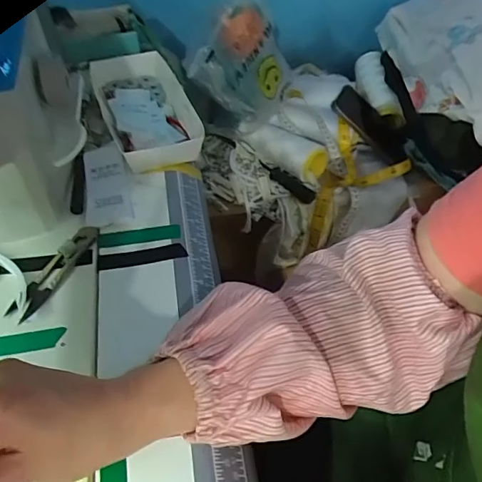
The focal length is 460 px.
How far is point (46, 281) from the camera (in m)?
0.392
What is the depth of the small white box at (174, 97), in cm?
52.3
